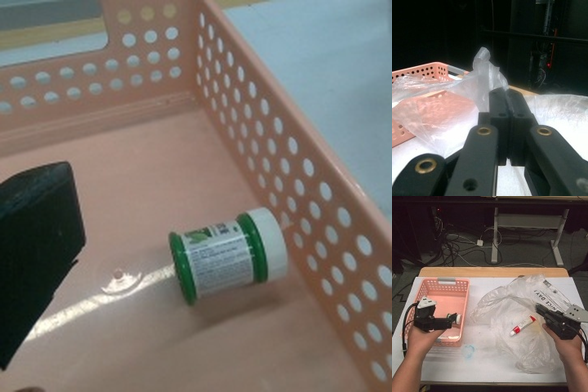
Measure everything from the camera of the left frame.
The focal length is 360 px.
How wide does the little jar near x=227, y=254 measure in cm? Number only.
3.3
how long the little jar near x=227, y=254 in real life
In cm, please. Number only.
5.6
